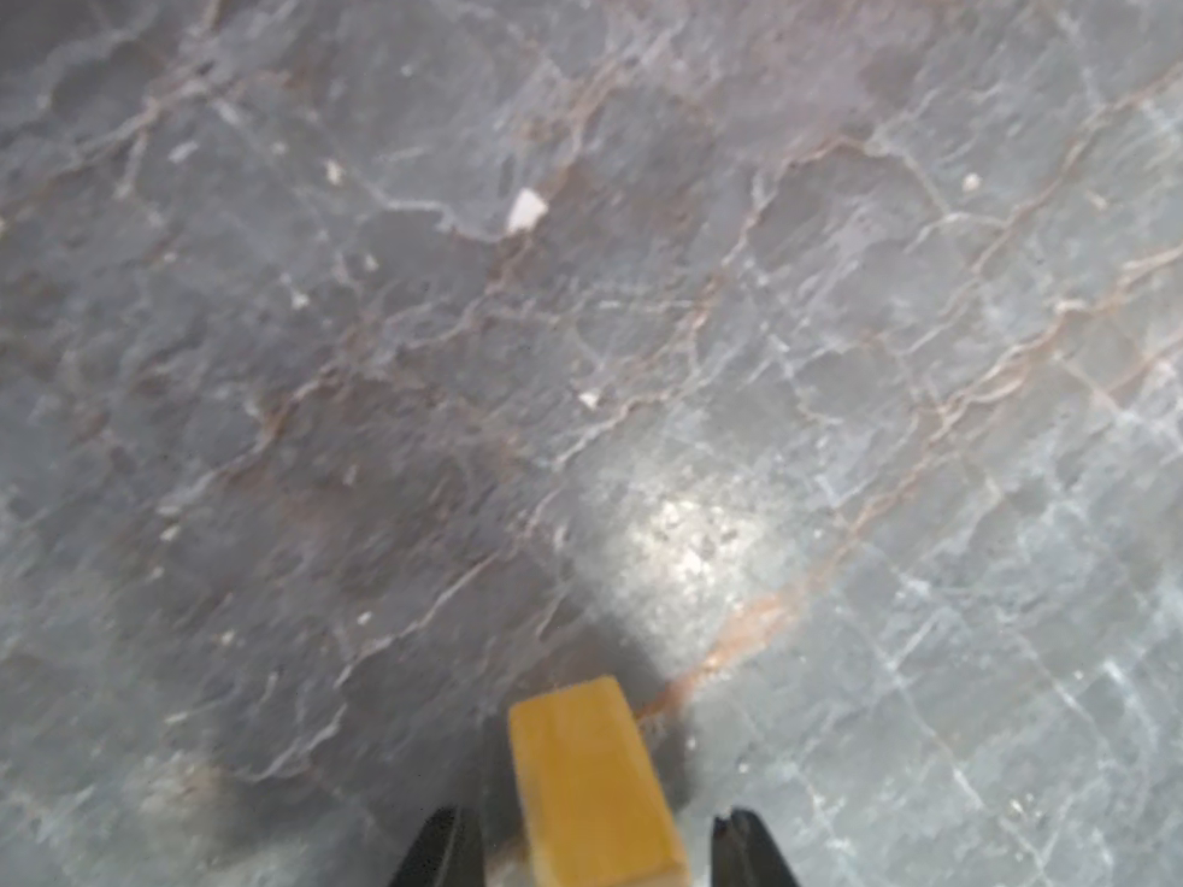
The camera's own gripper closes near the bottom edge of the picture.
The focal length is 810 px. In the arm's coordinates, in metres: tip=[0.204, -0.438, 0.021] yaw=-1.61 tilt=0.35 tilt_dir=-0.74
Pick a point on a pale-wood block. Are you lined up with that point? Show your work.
Pale-wood block: at (587, 762)
Spot straight below the gripper: (589, 858)
Offset right in the picture: about -0.001 m
Offset up in the picture: about 0.014 m
Picture right, in the arm's axes = (cos(yaw), sin(yaw)) = (cos(-1.61), sin(-1.61)) = (-0.039, -0.999)
Picture up, in the arm's axes = (-sin(yaw), cos(yaw)) = (0.999, -0.039)
Move = offset right * picture right + offset up * picture up = -0.001 * (-0.039, -0.999) + 0.014 * (0.999, -0.039) = (0.014, 0.000) m
Target = tip + move = (0.204, -0.438) + (0.014, 0.000) = (0.218, -0.438) m
Length of the move = sqrt(0.014^2 + 0.000^2) = 0.014 m
Lined up (within 0.02 m)? 0.014 < 0.02, so yes
